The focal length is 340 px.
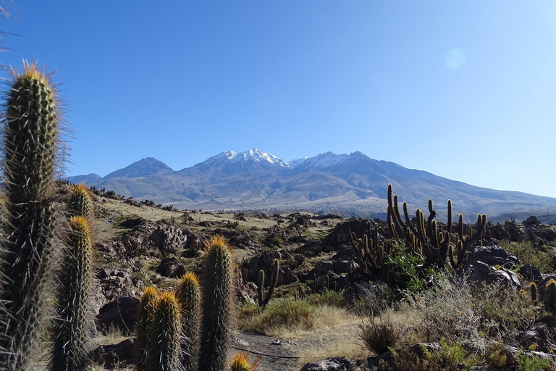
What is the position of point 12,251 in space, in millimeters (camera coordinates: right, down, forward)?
(-2182, 545, 2795)

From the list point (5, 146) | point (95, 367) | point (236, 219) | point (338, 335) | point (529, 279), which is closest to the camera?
point (5, 146)

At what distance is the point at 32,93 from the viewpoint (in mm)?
3008

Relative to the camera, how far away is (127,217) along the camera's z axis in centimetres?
2283

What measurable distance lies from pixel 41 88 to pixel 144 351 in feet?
9.58

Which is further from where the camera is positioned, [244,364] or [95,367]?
[95,367]

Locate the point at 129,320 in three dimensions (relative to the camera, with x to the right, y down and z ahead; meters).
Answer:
(-3.47, 3.16, 7.96)

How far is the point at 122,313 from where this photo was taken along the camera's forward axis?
316 inches

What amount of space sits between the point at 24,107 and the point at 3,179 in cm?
66

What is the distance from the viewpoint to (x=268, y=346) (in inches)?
302

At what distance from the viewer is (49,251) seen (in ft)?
10.1

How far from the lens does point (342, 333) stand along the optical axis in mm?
7957

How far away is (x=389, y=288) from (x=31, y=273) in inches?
375

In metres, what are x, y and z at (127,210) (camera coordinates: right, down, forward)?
(-11.41, 1.89, 25.70)

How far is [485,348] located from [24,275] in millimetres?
5370

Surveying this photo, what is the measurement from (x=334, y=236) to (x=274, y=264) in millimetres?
13107

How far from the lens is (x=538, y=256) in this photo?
16062 millimetres

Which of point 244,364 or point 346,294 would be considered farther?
point 346,294

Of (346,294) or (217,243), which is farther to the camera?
(346,294)

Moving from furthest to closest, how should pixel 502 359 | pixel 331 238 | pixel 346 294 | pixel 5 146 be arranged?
pixel 331 238 > pixel 346 294 > pixel 502 359 > pixel 5 146

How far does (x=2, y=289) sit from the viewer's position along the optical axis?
2.84 meters

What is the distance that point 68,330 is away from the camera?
13.1 ft

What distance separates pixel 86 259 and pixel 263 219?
117 ft
